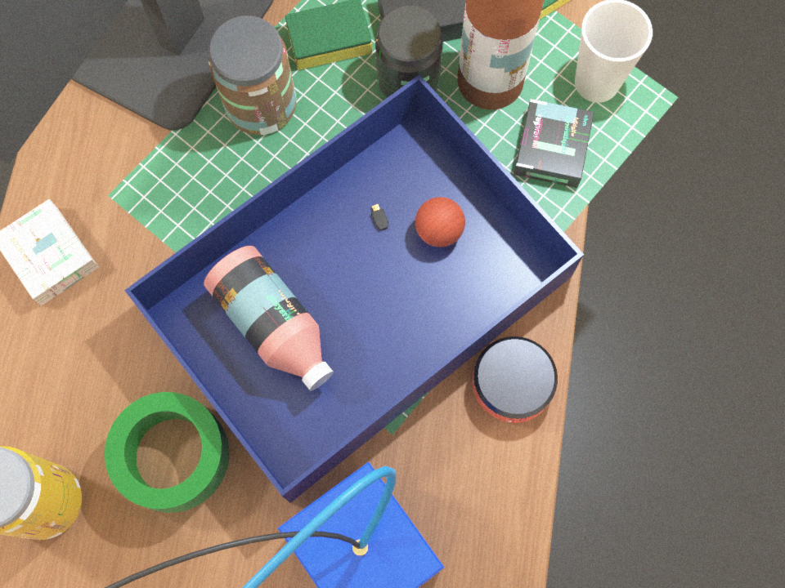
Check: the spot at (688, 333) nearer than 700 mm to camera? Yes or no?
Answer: no
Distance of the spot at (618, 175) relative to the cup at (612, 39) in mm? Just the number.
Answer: 793
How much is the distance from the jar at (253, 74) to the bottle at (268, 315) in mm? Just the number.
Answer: 243
